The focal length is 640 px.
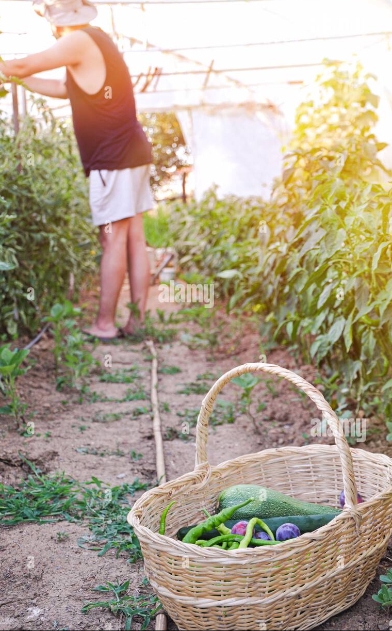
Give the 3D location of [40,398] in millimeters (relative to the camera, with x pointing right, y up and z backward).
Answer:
(-698, -372, -2865)

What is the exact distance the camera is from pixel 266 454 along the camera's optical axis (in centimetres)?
182

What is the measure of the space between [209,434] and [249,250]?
1417mm

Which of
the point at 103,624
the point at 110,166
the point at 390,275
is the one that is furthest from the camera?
the point at 110,166

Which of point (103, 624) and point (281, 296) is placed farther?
point (281, 296)

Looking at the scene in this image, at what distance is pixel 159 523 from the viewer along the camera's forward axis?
1.58 meters

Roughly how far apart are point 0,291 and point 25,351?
909mm

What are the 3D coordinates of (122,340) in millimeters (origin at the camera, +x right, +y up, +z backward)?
(-484, -166, -4215)

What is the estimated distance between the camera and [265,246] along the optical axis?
3.15 m

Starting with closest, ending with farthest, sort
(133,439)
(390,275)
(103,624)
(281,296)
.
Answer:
(103,624) < (390,275) < (133,439) < (281,296)

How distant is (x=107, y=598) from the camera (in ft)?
4.97

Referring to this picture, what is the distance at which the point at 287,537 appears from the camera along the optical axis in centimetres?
142

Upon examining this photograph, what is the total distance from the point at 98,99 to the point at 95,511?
8.70ft

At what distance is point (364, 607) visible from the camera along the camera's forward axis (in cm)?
146

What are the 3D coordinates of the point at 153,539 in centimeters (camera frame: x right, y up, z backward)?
(-8, -45, -129)

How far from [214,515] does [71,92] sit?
2881 millimetres

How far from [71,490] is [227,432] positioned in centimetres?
81

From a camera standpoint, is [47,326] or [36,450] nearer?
[36,450]

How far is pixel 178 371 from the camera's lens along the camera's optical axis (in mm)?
3535

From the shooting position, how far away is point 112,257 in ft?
13.0

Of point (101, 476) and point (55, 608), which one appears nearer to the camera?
point (55, 608)

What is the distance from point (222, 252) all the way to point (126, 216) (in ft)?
3.25

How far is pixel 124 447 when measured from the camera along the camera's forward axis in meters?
2.45
